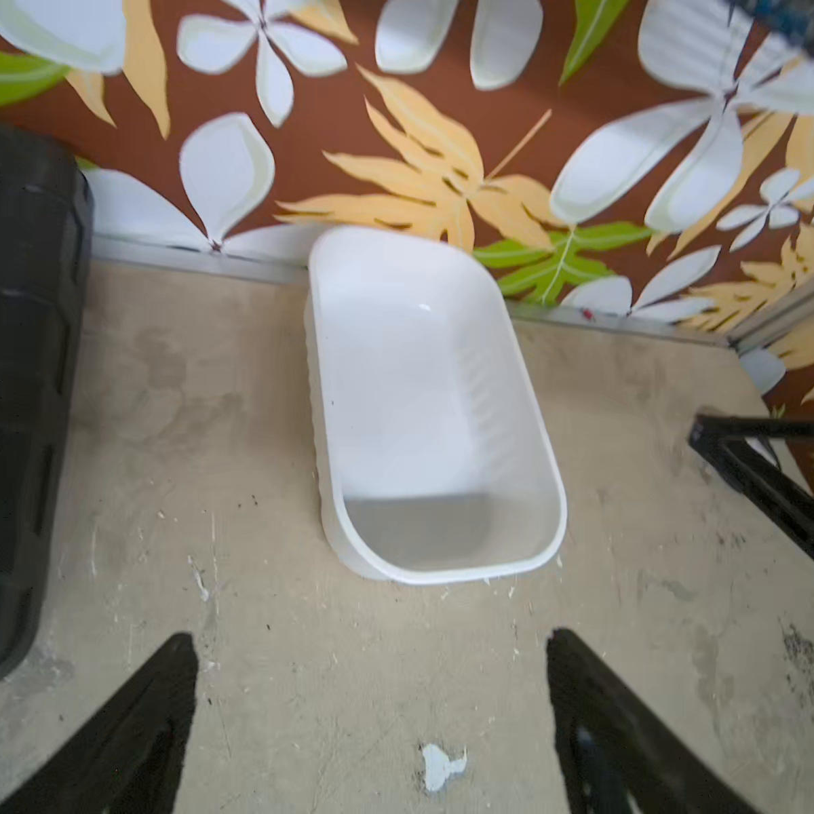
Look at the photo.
Looking at this frame, how far are the fingertips from the white rounded plastic storage box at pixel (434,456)? Approximately 27.2 centimetres
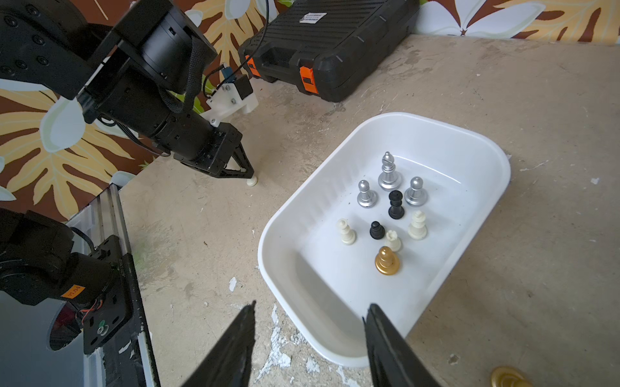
Looking at this frame, how far are the fingertips from the gold pawn at pixel (386,260)? Approximately 15.5 centimetres
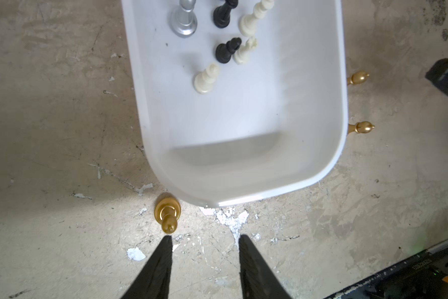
Looking at this frame, how far are the fingertips from the white tub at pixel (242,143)? Approximately 11.4 centimetres
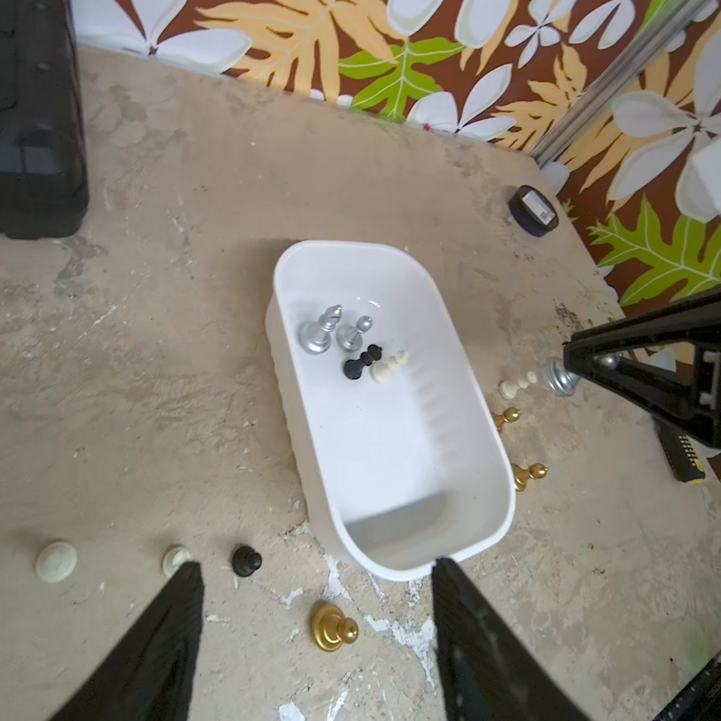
Looking at this frame, how far are the fingertips from the silver pawn at pixel (317,328)? Approximately 26.4 centimetres
